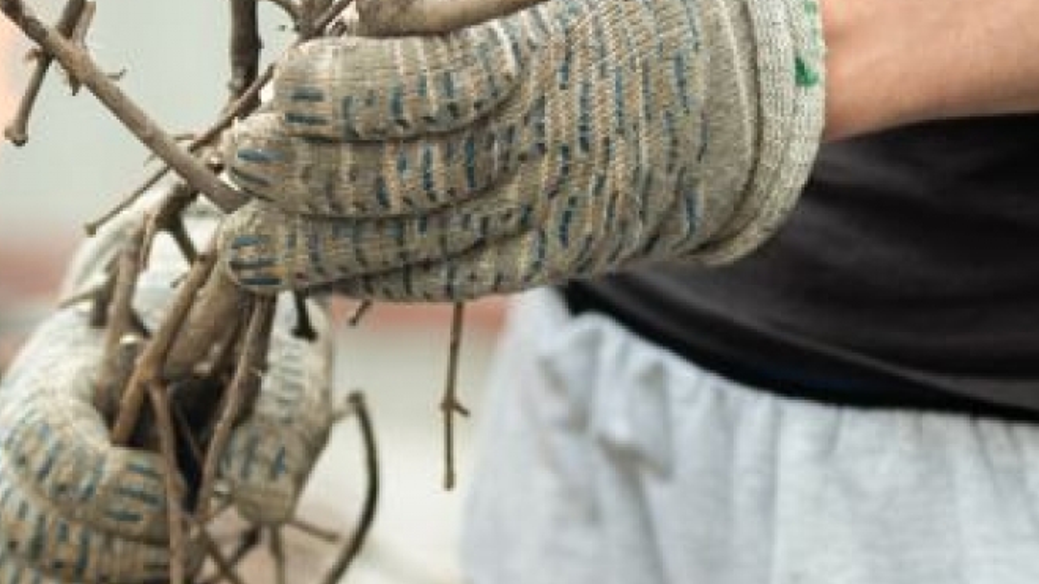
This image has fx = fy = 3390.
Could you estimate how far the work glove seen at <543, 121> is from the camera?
about 91.5 centimeters
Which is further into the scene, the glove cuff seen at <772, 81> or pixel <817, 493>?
pixel <817, 493>
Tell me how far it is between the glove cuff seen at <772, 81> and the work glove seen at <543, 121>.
about 7.3 centimeters
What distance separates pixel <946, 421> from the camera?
about 106.8 centimeters
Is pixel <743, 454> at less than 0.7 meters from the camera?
no
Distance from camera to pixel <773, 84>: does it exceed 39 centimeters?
yes
